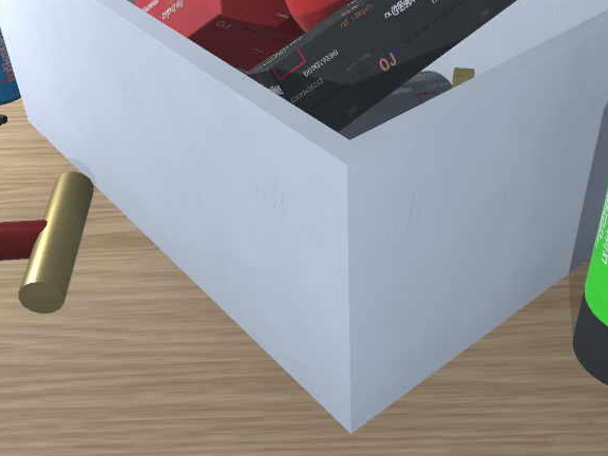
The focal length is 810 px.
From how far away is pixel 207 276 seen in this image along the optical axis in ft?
1.603

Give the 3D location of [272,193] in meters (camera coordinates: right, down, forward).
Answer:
(-0.014, -0.016, 0.372)

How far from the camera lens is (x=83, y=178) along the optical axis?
0.563 m

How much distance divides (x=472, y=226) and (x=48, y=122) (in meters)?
0.366

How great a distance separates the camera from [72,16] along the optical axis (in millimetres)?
479

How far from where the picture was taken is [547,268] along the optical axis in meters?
0.479

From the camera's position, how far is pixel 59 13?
49.4cm

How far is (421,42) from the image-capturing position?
0.430m

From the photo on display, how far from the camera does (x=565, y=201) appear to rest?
0.450 meters

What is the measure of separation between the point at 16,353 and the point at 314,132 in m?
0.249

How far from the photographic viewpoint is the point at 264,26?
1.632 ft

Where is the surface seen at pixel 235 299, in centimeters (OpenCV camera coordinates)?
(-3.9, 4.1, 46.8)

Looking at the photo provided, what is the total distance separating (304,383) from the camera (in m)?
0.441

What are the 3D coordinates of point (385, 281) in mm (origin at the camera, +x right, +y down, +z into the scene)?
(37, 24, 371)
